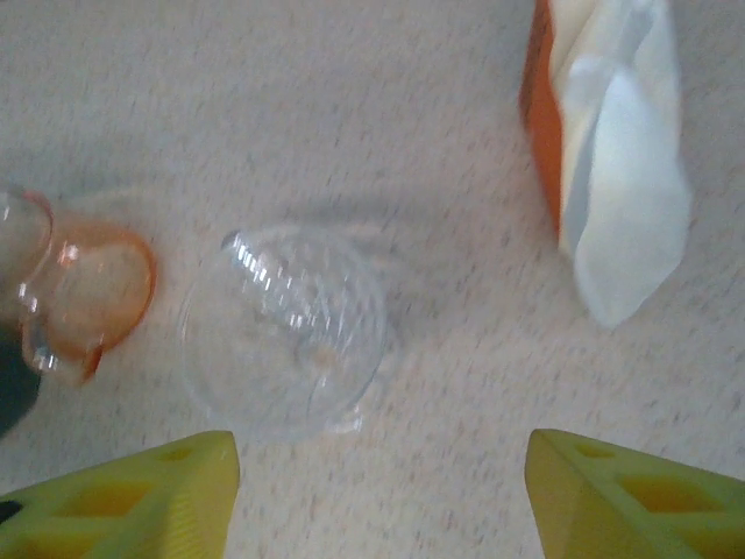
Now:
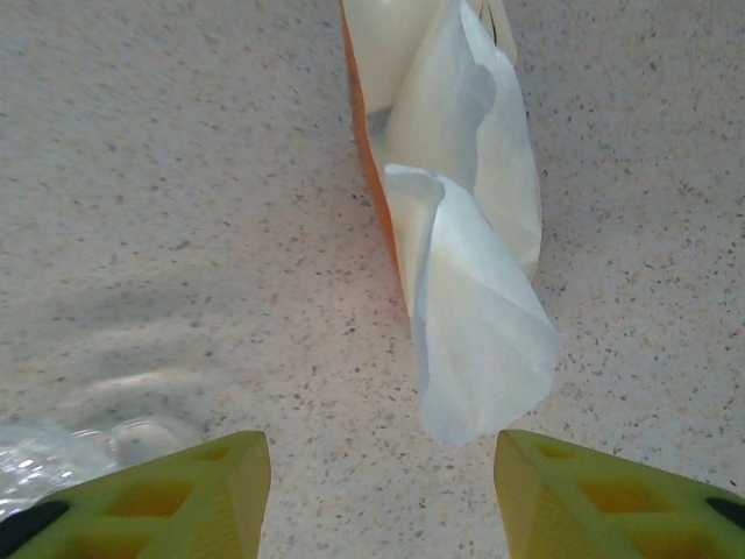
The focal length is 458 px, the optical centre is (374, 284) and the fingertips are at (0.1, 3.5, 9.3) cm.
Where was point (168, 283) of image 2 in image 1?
[367, 197]
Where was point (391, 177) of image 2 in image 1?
[574, 78]
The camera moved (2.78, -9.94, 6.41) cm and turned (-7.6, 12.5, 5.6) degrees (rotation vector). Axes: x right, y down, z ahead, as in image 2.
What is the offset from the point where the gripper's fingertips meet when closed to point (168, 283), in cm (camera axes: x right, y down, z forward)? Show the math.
Match in image 1: (367, 197)
Lens distortion: small
Without the rotation = (367, 197) rotated by (7.6, -12.5, -5.6) degrees = (251, 134)
Parallax in y = 134 − 283 = -149 px
Pixels from centre = 134 − 284 = -150 px
Depth = (focal length × move down − pixels from centre × move ahead) / parallax = (458 × (-9.94) − (-150) × 6.41) / (-149) = (-4552.52 − (-961.5)) / (-149) = -3591.02 / (-149) = 24.1 cm
Right of the camera = (x − centre x) × depth / focal length = (168 − 374) × 24.1 / 458 = -10.8 cm
Down from the camera = (y − centre y) × depth / focal length = (283 − 284) × 24.1 / 458 = -0.1 cm
Offset = (right, down, depth) − fingertips = (-10.8, -0.1, 24.1) − (0.1, 3.5, 9.3) = (-10.9, -3.6, 14.8) cm
Between the fingers? no
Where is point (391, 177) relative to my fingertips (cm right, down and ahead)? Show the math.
Match in image 1: (574, 78)
Lens distortion: small
Without the rotation = (574, 78) rotated by (7.6, -12.5, -5.6) degrees = (450, 2)
Parallax in y = 2 − 177 = -175 px
Pixels from centre = 2 − 284 = -282 px
Depth = (focal length × move down − pixels from centre × move ahead) / parallax = (458 × (-9.94) − (-282) × 6.41) / (-175) = (-4552.52 − (-1807.62)) / (-175) = -2744.9 / (-175) = 15.7 cm
Right of the camera = (x − centre x) × depth / focal length = (391 − 374) × 15.7 / 458 = 0.6 cm
Down from the camera = (y − centre y) × depth / focal length = (177 − 284) × 15.7 / 458 = -3.7 cm
Offset = (right, down, depth) − fingertips = (0.6, -3.7, 15.7) − (0.1, 3.5, 9.3) = (0.5, -7.2, 6.4) cm
Between the fingers? no
